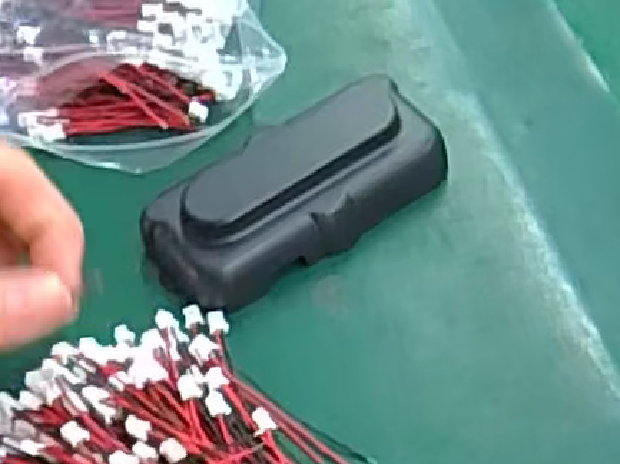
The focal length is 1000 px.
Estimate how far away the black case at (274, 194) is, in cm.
35.1
